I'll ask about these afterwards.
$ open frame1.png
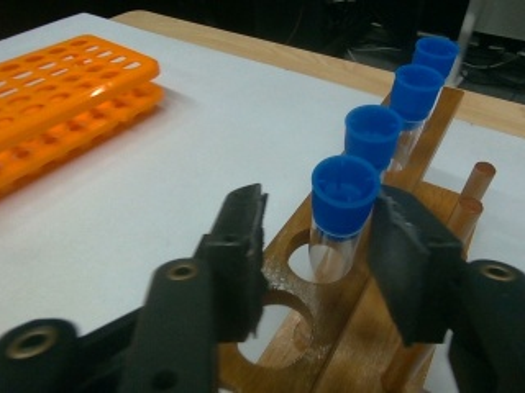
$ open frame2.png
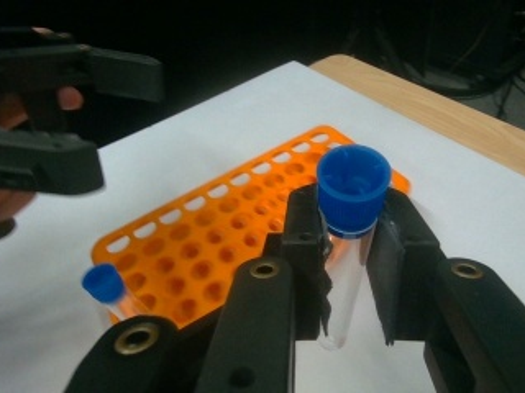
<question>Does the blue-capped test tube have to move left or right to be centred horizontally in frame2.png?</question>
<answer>right</answer>
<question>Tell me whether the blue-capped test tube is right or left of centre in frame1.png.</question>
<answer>right</answer>
